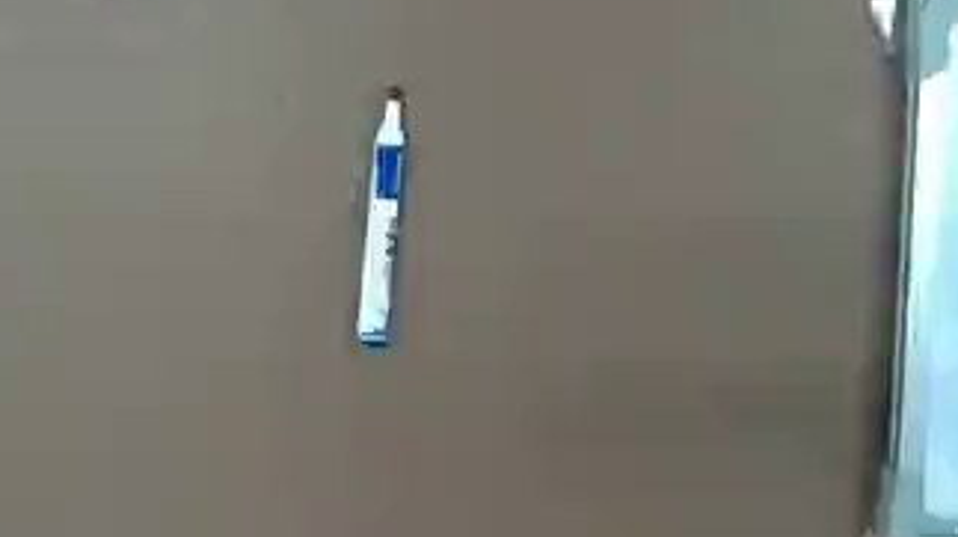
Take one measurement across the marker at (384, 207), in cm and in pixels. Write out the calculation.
Actual size ≈ 13.6 cm
Edges: (372, 346), (395, 89)
Apparent size = √((395 - 372)² + (346 - 89)²) = 258 px
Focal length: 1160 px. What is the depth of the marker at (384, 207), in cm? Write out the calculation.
Depth = focal length · actual size / apparent size = 1160 · 13.6 / 258 = 61.1 cm
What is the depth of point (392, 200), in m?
0.606
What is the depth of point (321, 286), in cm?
61.9
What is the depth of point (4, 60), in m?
0.609
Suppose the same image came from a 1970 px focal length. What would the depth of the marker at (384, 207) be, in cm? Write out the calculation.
Depth = focal length · actual size / apparent size = 1970 · 13.6 / 258 = 103.8 cm
